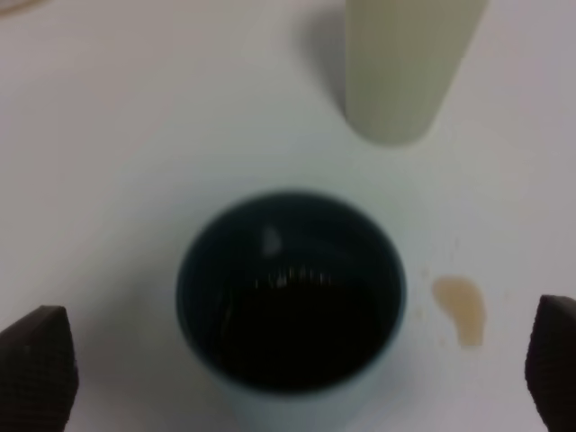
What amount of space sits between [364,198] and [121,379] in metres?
0.143

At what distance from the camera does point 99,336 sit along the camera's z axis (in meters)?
0.238

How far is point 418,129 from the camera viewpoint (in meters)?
0.294

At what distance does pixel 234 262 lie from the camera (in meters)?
0.212

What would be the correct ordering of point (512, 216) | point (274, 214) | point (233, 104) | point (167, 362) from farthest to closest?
point (233, 104)
point (512, 216)
point (167, 362)
point (274, 214)

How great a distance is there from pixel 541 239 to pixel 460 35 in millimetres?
105

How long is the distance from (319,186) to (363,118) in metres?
0.045

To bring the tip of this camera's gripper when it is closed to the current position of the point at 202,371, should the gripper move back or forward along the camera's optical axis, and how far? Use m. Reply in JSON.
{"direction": "forward", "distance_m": 0.110}

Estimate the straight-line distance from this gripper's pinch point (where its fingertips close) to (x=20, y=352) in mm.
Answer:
57

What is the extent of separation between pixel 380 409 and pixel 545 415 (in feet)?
0.363

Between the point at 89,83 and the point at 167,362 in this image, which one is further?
the point at 89,83

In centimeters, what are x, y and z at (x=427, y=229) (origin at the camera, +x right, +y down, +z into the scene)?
(7.0, 0.5, 26.8)

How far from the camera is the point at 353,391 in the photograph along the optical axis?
217 mm

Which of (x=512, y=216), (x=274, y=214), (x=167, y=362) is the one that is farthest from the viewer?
(x=512, y=216)

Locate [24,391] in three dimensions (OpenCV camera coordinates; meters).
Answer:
(-0.048, 0.031, 0.100)

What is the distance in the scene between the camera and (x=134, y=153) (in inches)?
11.82

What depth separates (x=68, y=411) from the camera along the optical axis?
0.386 ft

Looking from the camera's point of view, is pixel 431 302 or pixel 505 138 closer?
pixel 431 302

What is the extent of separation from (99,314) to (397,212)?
0.149 m

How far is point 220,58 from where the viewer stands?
1.132 feet

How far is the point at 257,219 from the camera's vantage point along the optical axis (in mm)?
201

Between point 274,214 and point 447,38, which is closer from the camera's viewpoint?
point 274,214

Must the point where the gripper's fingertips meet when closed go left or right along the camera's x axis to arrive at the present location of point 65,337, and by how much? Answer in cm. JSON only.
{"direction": "left", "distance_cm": 5.2}

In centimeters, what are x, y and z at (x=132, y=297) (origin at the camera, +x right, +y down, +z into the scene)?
(-7.0, 3.6, 24.9)

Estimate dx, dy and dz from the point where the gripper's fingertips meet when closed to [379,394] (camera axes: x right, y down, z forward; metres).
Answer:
(0.033, 0.041, 0.102)

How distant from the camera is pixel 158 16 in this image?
37.1cm
